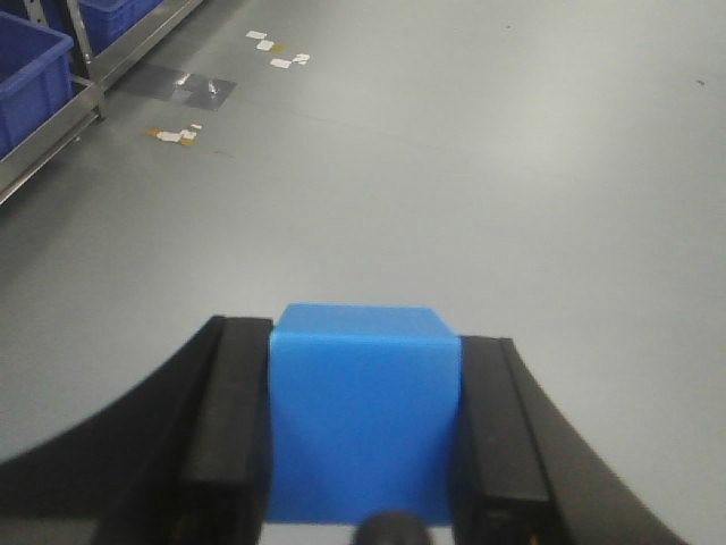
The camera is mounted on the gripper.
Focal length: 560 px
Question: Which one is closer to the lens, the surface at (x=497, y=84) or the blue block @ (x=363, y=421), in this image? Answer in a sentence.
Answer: Between the surface at (x=497, y=84) and the blue block @ (x=363, y=421), the one more in the foreground is the blue block @ (x=363, y=421).

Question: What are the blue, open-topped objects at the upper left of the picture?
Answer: Plastic bins

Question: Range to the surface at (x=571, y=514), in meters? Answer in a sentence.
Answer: The depth of the surface at (x=571, y=514) is 0.07 m.

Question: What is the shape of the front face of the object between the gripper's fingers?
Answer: Roughly square, with rounded edges

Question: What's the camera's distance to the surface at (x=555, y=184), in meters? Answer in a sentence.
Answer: From the viewpoint of this photo, the surface at (x=555, y=184) is 1.58 m away.

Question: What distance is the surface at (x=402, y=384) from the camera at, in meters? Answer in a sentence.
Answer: From where the picture was taken, the surface at (x=402, y=384) is about 0.11 m away.

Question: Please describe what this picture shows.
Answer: A dark gripper holds a blue object above a smooth grey surface, with blue containers beside a metal frame at the upper left.

